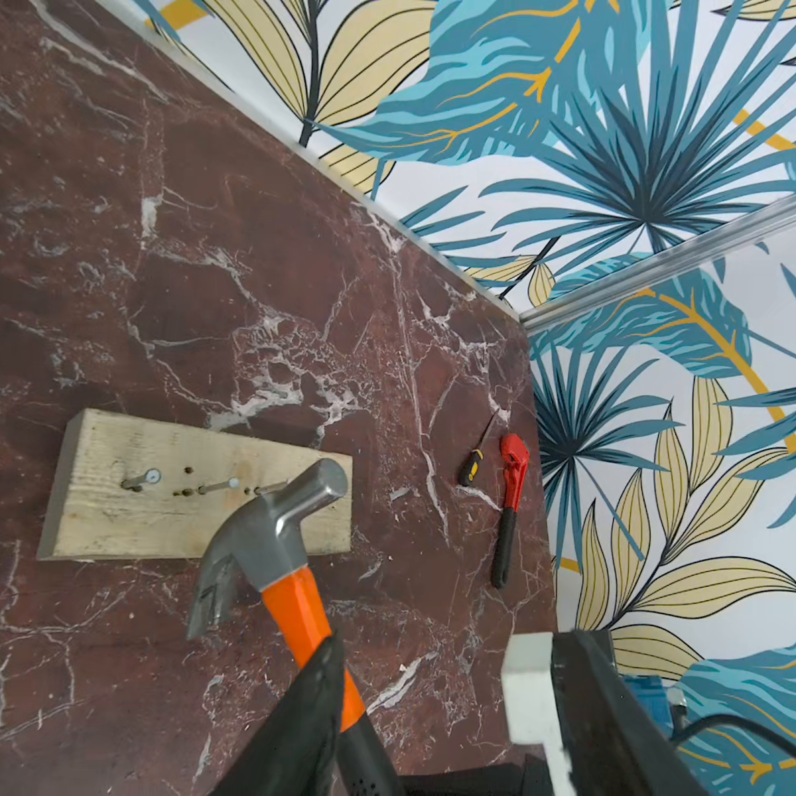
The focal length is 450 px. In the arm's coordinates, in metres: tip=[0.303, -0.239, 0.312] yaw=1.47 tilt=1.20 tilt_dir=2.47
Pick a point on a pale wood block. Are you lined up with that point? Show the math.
Pale wood block: at (129, 523)
Where the gripper would land, going straight down: (30, 630)
Gap right in the image ≈ 0.021 m
Gap up in the image ≈ 0.054 m
Image right, in the arm's axes = (cos(yaw), sin(yaw)) = (cos(1.47), sin(1.47)) = (0.101, 0.995)
Image up, in the arm's axes = (-sin(yaw), cos(yaw)) = (-0.995, 0.101)
Move = gap right × image right + gap up × image up = 0.021 × (0.101, 0.995) + 0.054 × (-0.995, 0.101) = (-0.052, 0.026) m
New position = tip + move = (0.303, -0.239) + (-0.052, 0.026) = (0.251, -0.213) m
Length of the move = √((-0.052)² + 0.026²) = 0.058 m
Lined up (within 0.02 m)? 0.058 ≥ 0.02, so no
